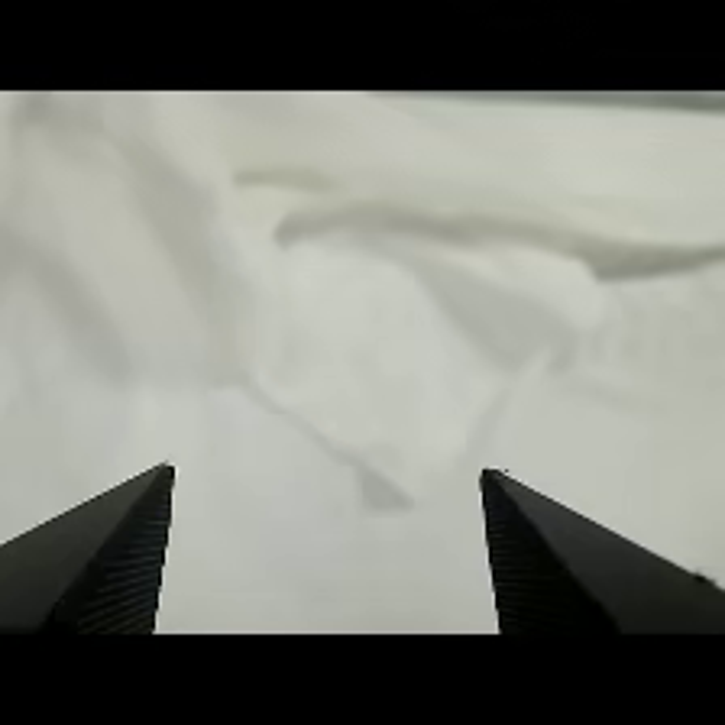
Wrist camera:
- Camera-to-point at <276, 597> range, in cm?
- around 33.5 centimetres
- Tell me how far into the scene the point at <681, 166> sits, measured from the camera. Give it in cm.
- around 42.5 centimetres
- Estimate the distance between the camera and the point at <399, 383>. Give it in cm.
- around 34.8 centimetres
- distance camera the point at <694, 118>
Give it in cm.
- around 42.3 centimetres
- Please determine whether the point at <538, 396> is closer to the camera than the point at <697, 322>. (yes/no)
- yes
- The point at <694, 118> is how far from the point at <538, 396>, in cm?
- around 17.8 centimetres
